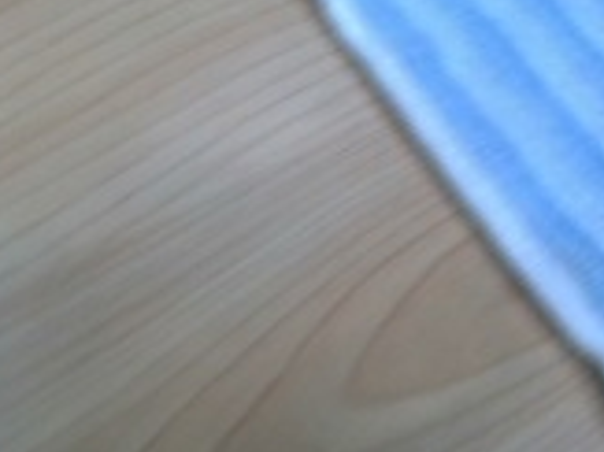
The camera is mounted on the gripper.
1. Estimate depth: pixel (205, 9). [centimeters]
17.7
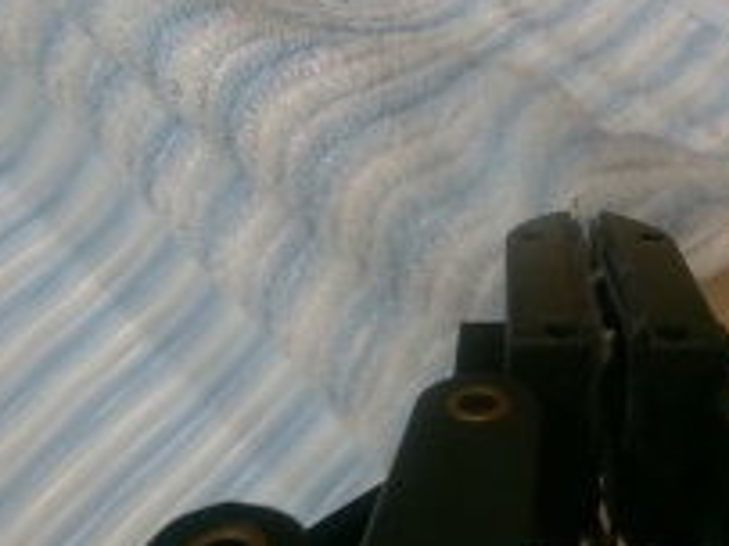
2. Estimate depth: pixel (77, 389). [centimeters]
20.9
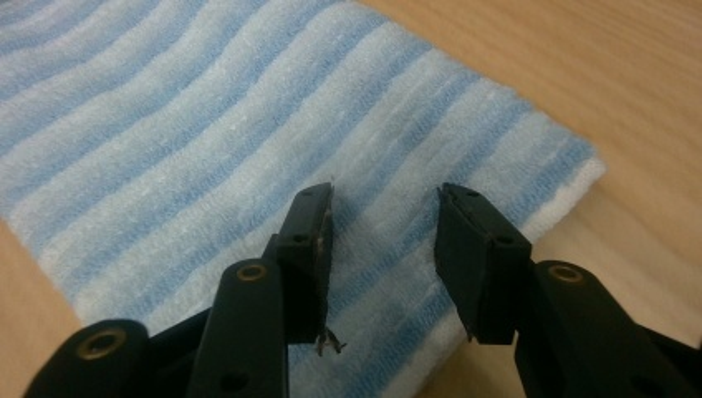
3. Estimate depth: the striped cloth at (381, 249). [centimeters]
9.8
